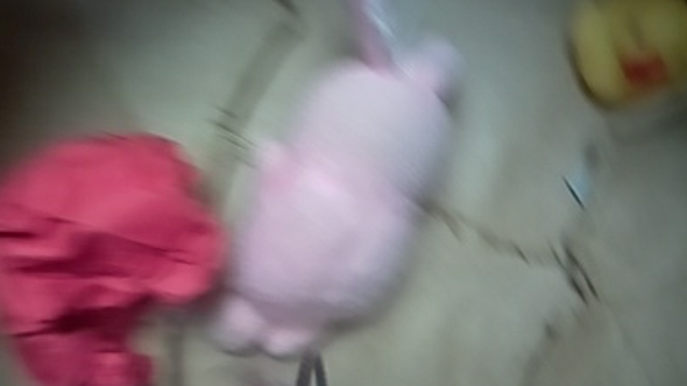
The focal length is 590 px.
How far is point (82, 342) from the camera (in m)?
0.130
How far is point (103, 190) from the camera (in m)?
0.114
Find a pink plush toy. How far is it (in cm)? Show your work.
Pixel: (326, 234)
Edges: (290, 135), (434, 183)
Span in pixels = √((434 - 290)² + (183 - 135)²) = 152 px
Actual span ≈ 3.5 cm
Depth = focal length × actual span / span in pixels = 590 × 3.5 / 152 = 13.6 cm
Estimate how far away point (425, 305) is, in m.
0.164
